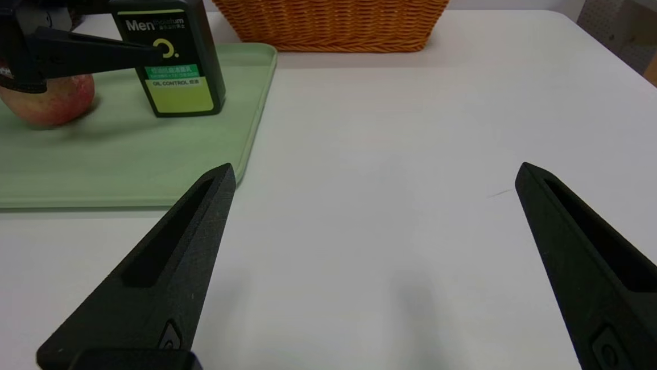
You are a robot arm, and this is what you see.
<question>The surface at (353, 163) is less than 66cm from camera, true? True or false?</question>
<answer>true</answer>
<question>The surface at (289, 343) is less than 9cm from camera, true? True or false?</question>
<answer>false</answer>
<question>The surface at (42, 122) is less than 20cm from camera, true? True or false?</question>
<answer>false</answer>
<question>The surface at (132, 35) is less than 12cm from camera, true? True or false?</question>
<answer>false</answer>
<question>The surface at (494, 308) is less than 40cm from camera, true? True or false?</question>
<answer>true</answer>
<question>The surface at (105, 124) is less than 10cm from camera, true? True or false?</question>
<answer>false</answer>
